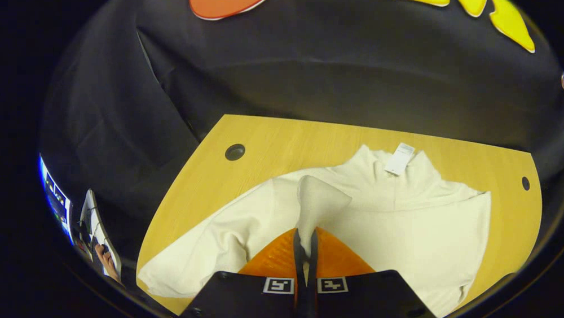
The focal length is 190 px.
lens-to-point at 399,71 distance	0.252 m
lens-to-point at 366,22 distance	0.201 m
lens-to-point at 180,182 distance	0.418 m
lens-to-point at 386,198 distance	0.279 m
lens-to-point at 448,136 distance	0.316 m
